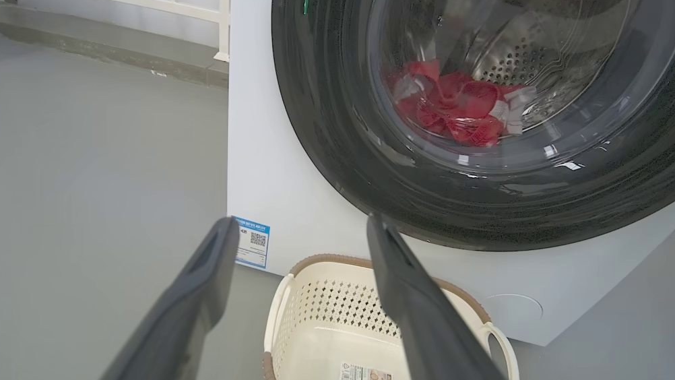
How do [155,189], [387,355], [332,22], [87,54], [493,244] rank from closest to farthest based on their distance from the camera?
[332,22] < [493,244] < [387,355] < [155,189] < [87,54]

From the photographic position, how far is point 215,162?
0.796 m

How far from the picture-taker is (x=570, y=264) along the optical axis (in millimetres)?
457

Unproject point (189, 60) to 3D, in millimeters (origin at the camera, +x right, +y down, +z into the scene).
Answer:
(-491, -429, 1029)

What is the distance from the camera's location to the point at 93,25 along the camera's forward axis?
3.566 feet

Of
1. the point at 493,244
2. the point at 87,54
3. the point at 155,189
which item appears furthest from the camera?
the point at 87,54

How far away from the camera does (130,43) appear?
1.044m

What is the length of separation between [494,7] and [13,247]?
2.587 ft

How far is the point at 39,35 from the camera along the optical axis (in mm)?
1017

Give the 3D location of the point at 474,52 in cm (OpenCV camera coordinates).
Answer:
(16.5, -16.5, 39.5)

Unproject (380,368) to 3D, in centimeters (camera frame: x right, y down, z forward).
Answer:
(6.2, 25.8, 49.4)

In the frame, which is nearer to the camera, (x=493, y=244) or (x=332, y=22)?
(x=332, y=22)

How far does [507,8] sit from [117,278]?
25.83 inches

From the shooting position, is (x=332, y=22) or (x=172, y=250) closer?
(x=332, y=22)

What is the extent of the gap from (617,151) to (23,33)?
1.654 m

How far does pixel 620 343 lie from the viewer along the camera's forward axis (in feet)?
2.060

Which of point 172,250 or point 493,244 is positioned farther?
point 172,250

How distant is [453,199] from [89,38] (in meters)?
1.282

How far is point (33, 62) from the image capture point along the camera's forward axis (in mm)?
1023

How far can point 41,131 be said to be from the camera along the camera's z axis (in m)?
0.746

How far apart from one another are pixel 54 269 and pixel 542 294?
2.456ft

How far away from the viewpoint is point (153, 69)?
108.3cm

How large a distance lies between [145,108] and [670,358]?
133.8 centimetres
